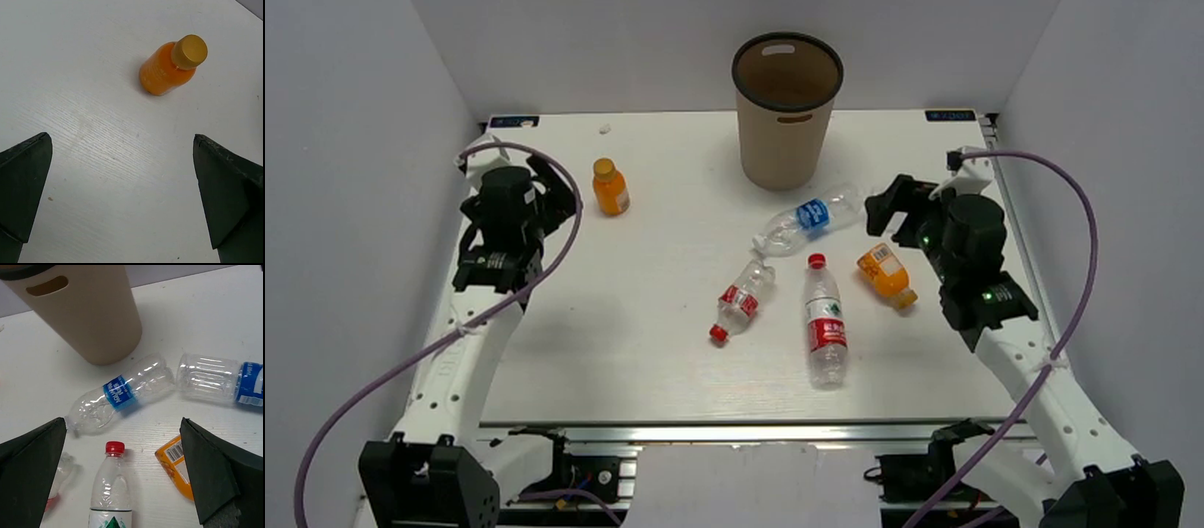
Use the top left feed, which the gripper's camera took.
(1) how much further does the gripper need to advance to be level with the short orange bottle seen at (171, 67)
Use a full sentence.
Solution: The along-axis distance from the fingertips to the short orange bottle seen at (171, 67) works out to 18 centimeters.
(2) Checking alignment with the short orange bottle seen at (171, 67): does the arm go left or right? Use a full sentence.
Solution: From the hand's current position, the short orange bottle seen at (171, 67) is to the right.
